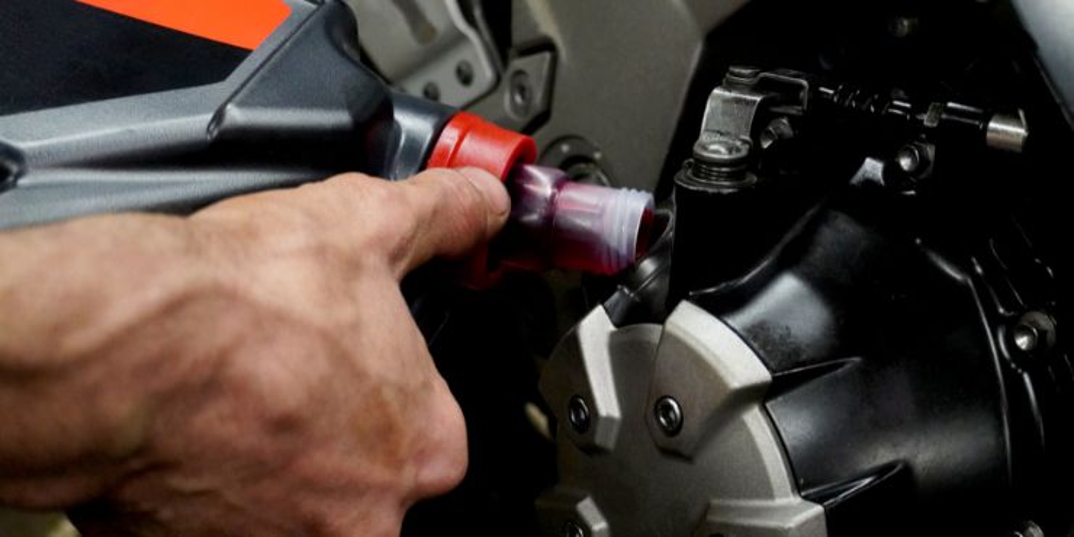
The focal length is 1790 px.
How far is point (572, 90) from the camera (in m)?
0.630
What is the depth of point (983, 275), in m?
0.520
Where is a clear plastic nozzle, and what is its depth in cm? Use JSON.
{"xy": [575, 222], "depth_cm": 53.4}
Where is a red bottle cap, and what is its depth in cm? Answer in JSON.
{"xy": [485, 157], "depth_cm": 52.6}
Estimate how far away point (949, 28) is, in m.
0.547
